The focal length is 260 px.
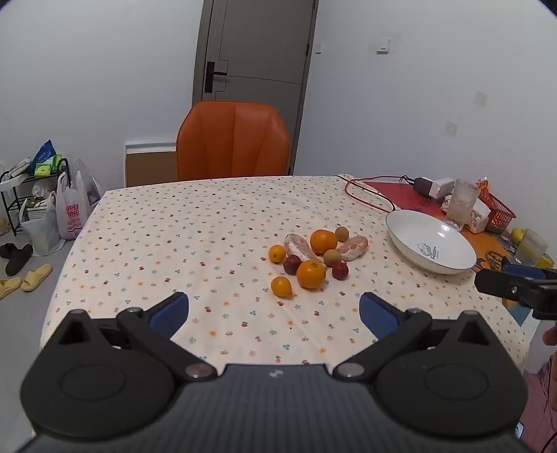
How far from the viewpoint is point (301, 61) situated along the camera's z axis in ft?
5.750

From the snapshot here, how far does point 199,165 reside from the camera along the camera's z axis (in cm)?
104.1

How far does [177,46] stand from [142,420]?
6.623 feet

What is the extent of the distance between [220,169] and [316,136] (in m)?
1.028

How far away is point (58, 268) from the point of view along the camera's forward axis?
3.968ft

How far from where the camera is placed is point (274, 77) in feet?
5.783

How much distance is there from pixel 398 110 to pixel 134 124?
1727mm

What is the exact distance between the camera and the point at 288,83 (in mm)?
1829

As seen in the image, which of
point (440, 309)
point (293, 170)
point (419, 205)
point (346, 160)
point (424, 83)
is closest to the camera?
point (440, 309)

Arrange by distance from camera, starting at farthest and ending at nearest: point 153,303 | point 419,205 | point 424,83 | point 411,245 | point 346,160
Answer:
point 346,160, point 424,83, point 419,205, point 411,245, point 153,303

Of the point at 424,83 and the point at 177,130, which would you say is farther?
the point at 177,130

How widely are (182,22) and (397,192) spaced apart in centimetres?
178.6

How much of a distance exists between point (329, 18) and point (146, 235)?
78.13 inches

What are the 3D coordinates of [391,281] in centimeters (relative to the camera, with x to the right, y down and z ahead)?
(18.1, 7.6, 37.2)

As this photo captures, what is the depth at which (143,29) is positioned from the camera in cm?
120.2

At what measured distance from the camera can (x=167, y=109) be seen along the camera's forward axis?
1.618 metres

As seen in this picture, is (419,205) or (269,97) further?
(269,97)

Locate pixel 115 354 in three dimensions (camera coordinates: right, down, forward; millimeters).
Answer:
(-45, 34, 57)

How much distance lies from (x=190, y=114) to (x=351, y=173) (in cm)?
101.7

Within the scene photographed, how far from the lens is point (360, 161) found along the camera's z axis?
144.7 centimetres

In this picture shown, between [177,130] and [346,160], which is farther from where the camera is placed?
[177,130]

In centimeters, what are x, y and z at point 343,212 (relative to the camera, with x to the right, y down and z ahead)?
(14.8, -4.5, 55.7)

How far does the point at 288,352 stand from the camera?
25.4 cm
